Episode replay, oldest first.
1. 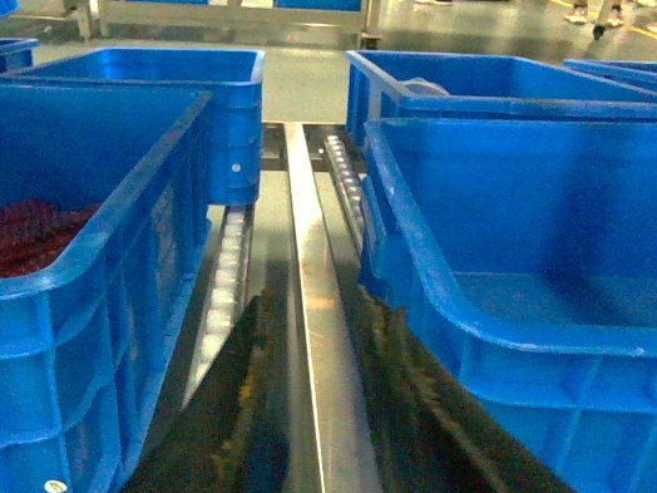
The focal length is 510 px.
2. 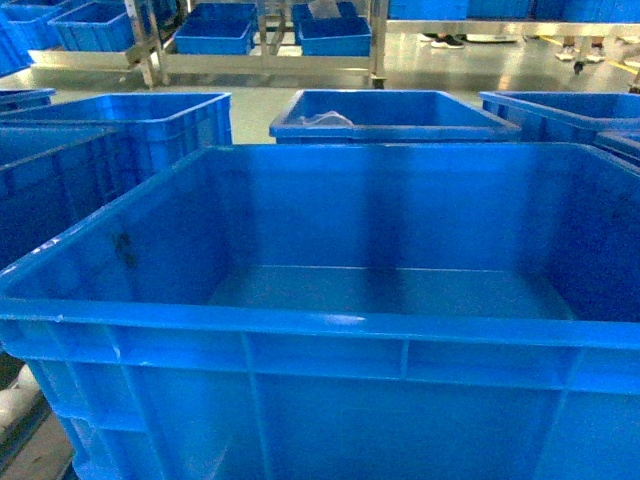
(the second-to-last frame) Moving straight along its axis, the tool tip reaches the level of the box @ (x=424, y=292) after 89 mm.
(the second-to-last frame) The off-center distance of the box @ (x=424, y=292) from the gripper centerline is 56 mm to the right.
